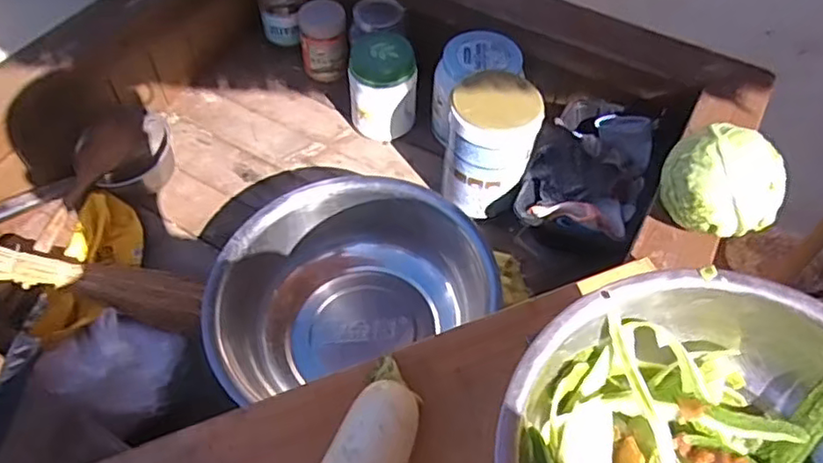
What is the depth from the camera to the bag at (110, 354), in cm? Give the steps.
Opposite edges: (39, 357), (162, 406)
Physical size across the line of sight ~ 15.7 cm
Apparent size = sqrt((162 - 39)**2 + (406 - 357)**2) = 132 px
Focal length ~ 620 px
Depth = focal length * physical size / apparent size = 620 * 15.7 / 132 = 73.7 cm
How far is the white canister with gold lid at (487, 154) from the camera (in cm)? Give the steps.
Opposite edges: (496, 70), (481, 220)
Physical size across the line of sight ~ 21.3 cm
Apparent size = sqrt((496 - 481)**2 + (220 - 70)**2) = 151 px
Depth = focal length * physical size / apparent size = 620 * 21.3 / 151 = 87.5 cm
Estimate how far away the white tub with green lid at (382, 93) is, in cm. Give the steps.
Opposite edges: (382, 31), (382, 142)
Physical size across the line of sight ~ 17.7 cm
Apparent size = 142 - 31 = 111 px
Depth = focal length * physical size / apparent size = 620 * 17.7 / 111 = 98.9 cm
